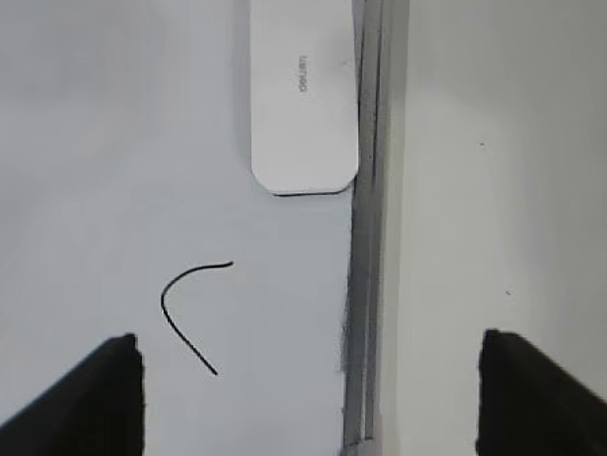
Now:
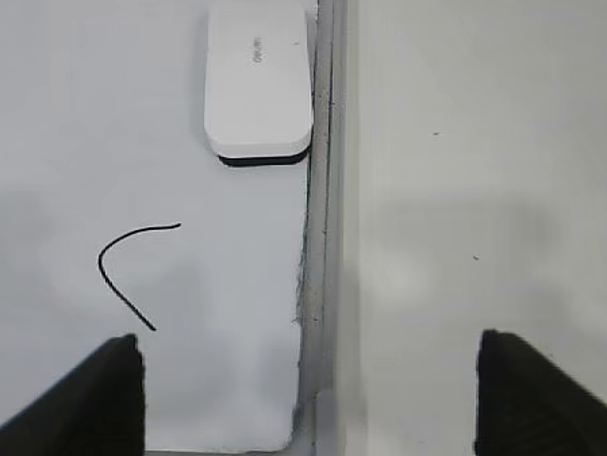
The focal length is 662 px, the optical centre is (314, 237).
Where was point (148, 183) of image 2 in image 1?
[199, 213]
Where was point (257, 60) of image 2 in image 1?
[303, 88]
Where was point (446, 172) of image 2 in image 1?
[488, 196]
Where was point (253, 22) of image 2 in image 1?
[297, 30]
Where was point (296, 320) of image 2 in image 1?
[341, 367]
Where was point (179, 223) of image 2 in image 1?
[231, 262]
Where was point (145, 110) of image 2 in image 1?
[190, 122]
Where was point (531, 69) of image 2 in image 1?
[591, 62]
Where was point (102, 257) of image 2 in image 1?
[164, 297]
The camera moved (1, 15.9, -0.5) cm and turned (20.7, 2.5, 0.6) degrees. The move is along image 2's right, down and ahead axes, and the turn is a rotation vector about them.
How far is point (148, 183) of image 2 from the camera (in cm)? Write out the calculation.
In image 1: (199, 213)
Lens distortion: small
With the camera's turn undone = (199, 213) rotated by (-20.7, -2.5, -0.6) degrees = (163, 463)
Parallax in y = 463 - 183 = 280 px
Pixels from centre = 463 - 237 = 226 px
Depth = (focal length · move down - pixels from centre · move ahead) / parallax = (662 · 15.9 - 226 · (-0.5)) / 280 = (10525.8 - (-113)) / 280 = 10638.8 / 280 = 38.0 cm
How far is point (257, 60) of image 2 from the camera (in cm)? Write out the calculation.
In image 1: (303, 88)
Lens distortion: small
With the camera's turn undone = (303, 88) rotated by (-20.7, -2.5, -0.6) degrees = (274, 330)
Parallax in y = 330 - 60 = 270 px
Pixels from centre = 330 - 237 = 93 px
Depth = (focal length · move down - pixels from centre · move ahead) / parallax = (662 · 15.9 - 93 · (-0.5)) / 270 = (10525.8 - (-46.5)) / 270 = 10572.3 / 270 = 39.2 cm
